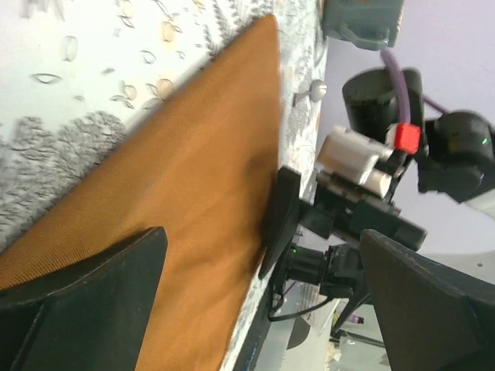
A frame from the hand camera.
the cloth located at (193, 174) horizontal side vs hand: left
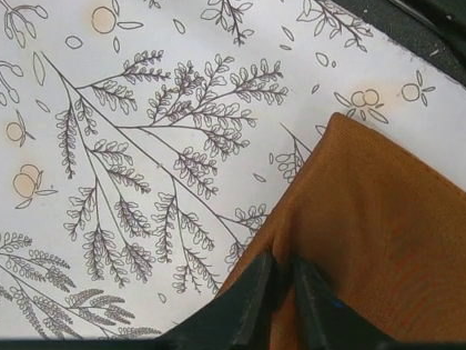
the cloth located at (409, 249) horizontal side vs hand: right
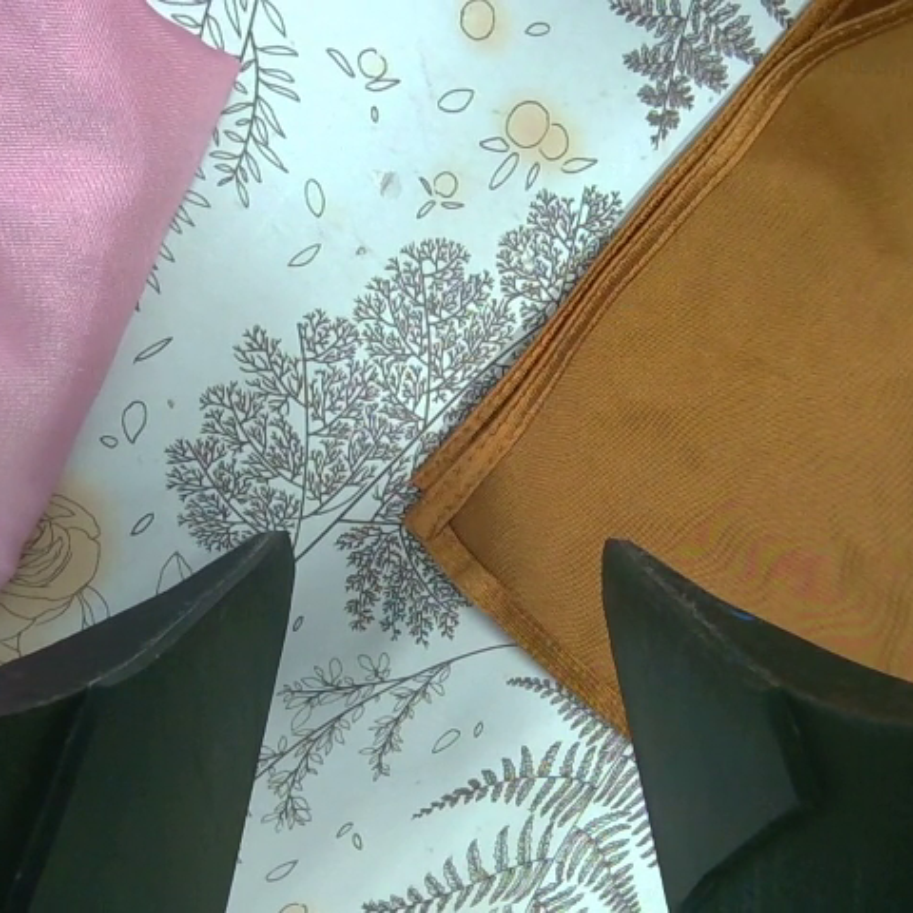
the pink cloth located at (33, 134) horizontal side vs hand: left
